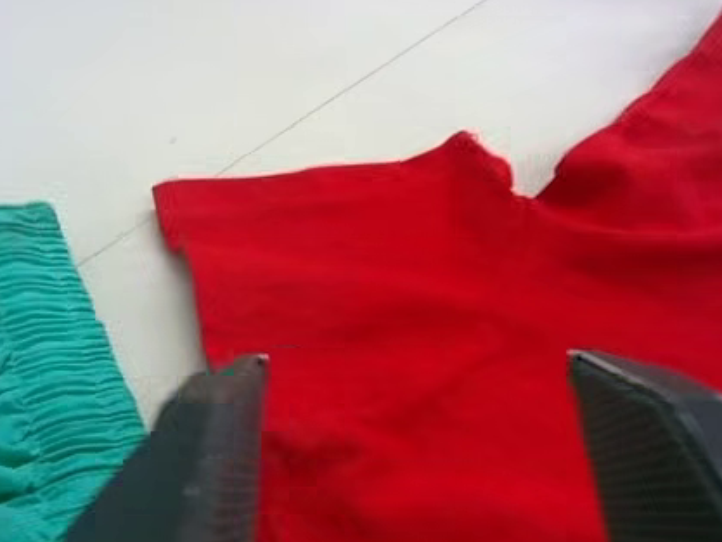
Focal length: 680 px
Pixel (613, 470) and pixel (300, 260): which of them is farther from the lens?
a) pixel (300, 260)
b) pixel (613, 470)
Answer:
a) pixel (300, 260)
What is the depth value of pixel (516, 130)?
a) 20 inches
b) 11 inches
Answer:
b) 11 inches
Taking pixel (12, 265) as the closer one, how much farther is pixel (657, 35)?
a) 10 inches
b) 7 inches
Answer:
b) 7 inches
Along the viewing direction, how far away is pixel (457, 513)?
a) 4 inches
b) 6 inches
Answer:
b) 6 inches
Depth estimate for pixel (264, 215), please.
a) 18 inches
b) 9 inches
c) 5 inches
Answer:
b) 9 inches
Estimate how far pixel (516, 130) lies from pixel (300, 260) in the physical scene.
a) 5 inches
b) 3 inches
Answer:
a) 5 inches
